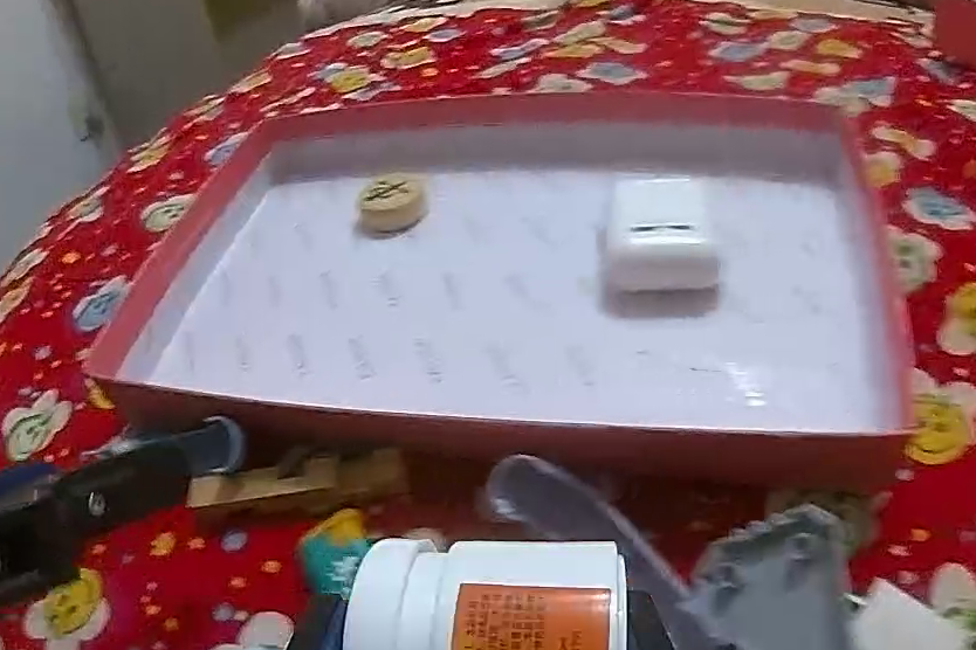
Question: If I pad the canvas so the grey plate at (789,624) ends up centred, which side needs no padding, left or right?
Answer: left

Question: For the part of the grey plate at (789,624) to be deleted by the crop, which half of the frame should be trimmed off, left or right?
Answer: right

